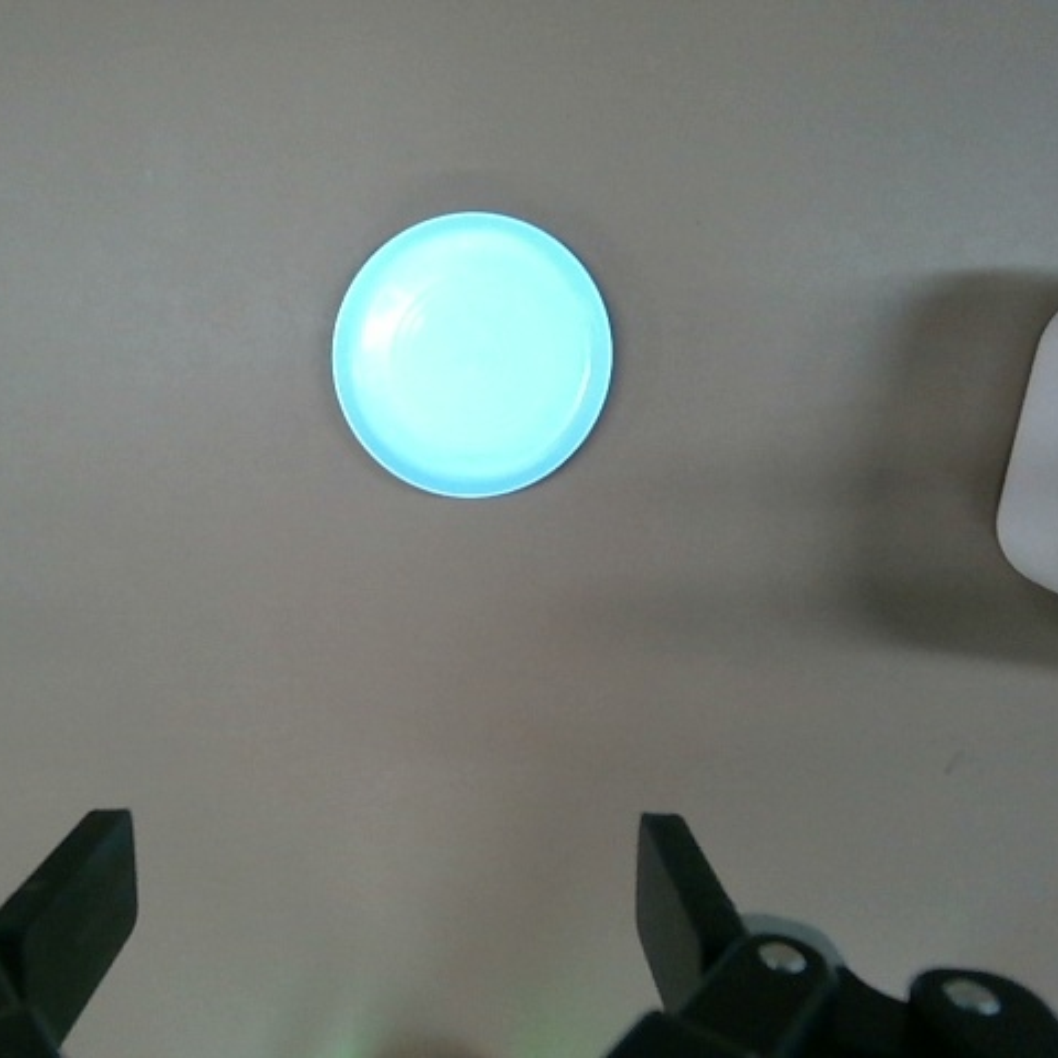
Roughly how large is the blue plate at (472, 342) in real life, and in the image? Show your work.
Real size ≈ 18.5 cm
Edge pixels: (472, 214), (472, 497)
Apparent size = 497 - 214 = 283 px
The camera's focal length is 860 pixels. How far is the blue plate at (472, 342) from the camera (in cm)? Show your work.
Distance from the camera = focal length * real size / apparent size = 860 * 18.5 / 283 = 56.2 cm
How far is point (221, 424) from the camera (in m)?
0.606
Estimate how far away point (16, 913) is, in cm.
11.7
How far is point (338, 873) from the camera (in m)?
0.666
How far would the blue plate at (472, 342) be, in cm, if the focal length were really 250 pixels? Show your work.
Distance from the camera = focal length * real size / apparent size = 250 * 18.5 / 283 = 16.3 cm
